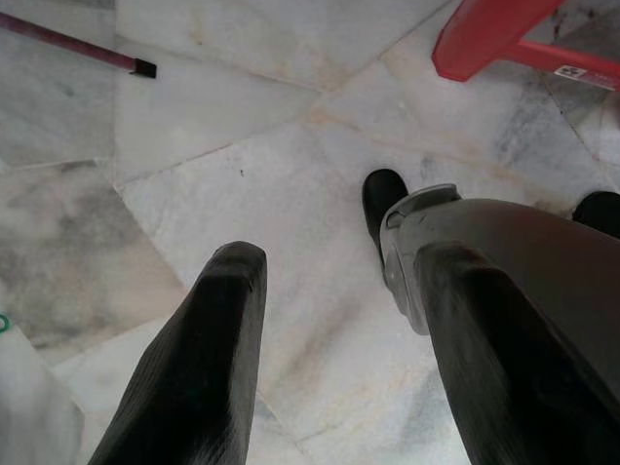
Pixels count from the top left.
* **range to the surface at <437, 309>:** 9.0 cm
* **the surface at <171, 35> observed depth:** 61.1 cm
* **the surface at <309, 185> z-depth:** 62.2 cm
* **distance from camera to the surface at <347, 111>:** 60.4 cm
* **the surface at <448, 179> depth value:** 60.6 cm
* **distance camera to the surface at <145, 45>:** 61.6 cm
